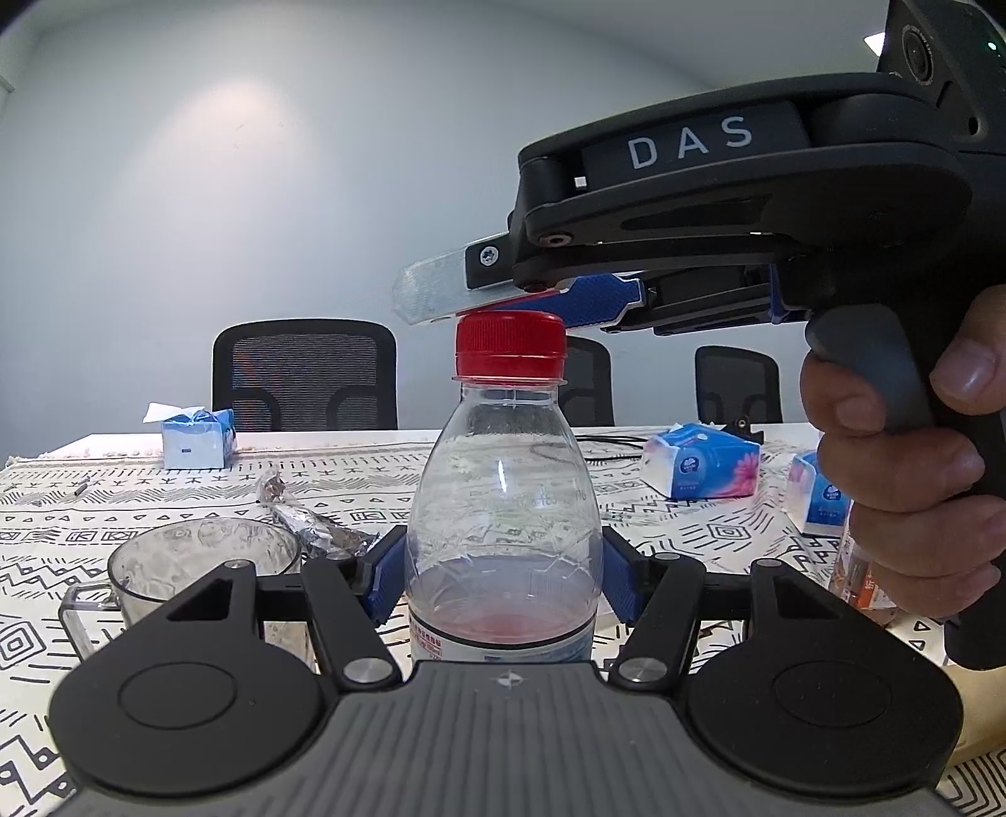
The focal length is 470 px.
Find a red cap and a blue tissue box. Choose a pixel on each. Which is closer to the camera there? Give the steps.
Red cap: at (519, 344), depth ≈ 12.5 cm
Blue tissue box: at (200, 440), depth ≈ 56.8 cm
Compare the depths: 12.5 < 56.8
Answer: red cap
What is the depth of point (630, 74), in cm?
194.3
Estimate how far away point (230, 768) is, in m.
0.04
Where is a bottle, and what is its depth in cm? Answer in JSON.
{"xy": [504, 557], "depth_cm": 11.5}
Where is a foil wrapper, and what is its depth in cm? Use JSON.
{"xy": [319, 534], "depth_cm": 35.7}
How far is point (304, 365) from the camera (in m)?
1.02
